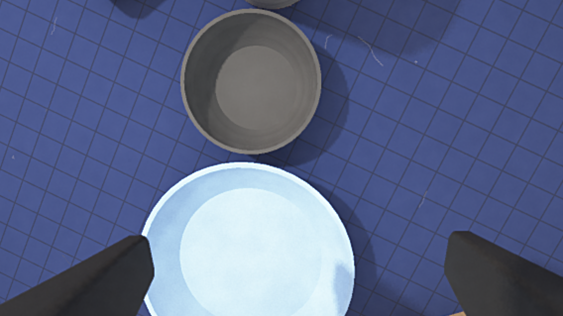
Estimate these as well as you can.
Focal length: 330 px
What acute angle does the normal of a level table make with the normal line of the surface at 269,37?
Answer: 48°
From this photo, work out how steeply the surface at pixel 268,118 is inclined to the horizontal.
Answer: 0°
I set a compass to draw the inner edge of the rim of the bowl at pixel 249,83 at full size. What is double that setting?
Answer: 3.3 inches
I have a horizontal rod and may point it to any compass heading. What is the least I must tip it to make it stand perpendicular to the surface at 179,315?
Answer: 39°
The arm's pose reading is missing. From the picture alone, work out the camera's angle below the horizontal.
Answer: 83°
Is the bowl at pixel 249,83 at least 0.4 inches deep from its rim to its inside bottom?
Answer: yep
